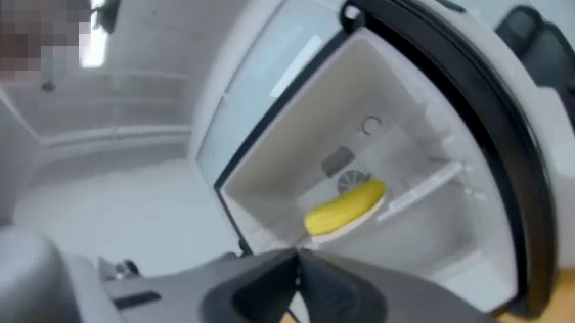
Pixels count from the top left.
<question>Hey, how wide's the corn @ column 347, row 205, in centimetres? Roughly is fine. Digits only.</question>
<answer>4</answer>
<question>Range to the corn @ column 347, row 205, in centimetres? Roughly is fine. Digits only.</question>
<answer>24</answer>
